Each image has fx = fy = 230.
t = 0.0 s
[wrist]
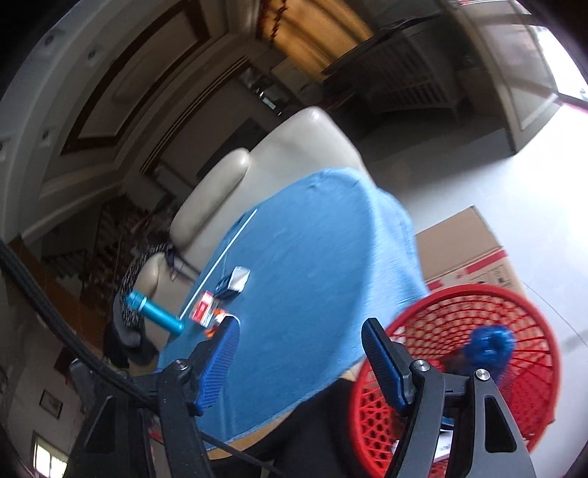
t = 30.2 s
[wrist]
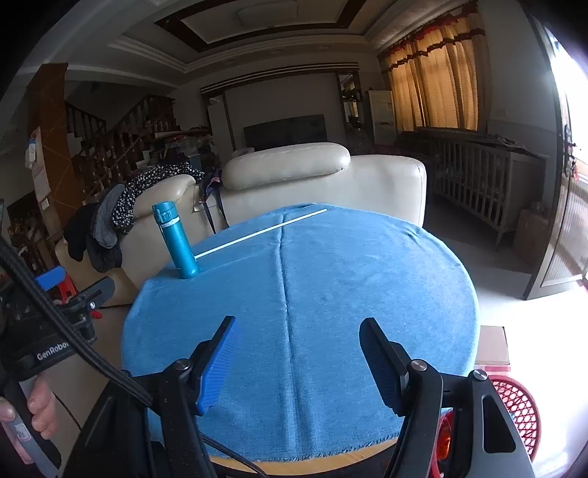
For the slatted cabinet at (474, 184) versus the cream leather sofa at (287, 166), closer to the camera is the cream leather sofa.
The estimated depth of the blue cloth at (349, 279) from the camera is 0.49 m.
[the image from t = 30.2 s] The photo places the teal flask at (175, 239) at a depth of 0.54 m.
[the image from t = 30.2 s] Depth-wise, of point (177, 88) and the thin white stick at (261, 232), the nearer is the thin white stick at (261, 232).
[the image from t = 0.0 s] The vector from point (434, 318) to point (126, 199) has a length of 5.86 m.
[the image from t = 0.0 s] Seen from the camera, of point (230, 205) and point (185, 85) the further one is point (185, 85).
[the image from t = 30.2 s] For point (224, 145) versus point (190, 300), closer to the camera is point (190, 300).
